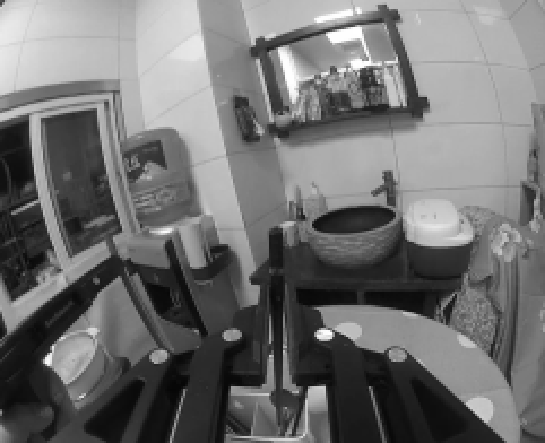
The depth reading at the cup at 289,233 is 113 cm.
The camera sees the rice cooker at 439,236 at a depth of 53 cm.
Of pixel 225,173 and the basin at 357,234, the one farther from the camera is pixel 225,173.
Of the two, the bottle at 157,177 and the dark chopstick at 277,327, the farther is the bottle.
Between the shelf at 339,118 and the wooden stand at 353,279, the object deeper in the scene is the shelf.
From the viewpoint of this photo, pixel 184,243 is 81 cm away.
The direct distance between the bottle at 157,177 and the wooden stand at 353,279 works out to 80 cm.
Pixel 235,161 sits 92 cm from the camera.
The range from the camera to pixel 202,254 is 82 cm.
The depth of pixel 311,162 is 115 cm.
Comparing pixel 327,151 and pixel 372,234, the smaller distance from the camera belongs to pixel 372,234.
